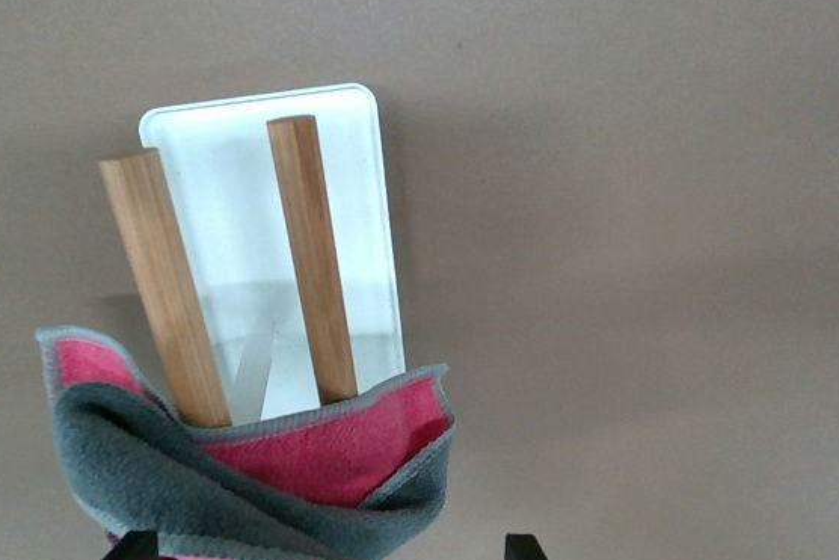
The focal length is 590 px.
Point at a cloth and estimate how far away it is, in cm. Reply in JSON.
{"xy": [290, 557], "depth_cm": 17.1}
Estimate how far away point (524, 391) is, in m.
0.340
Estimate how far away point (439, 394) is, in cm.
22.9
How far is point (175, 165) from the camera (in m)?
0.269
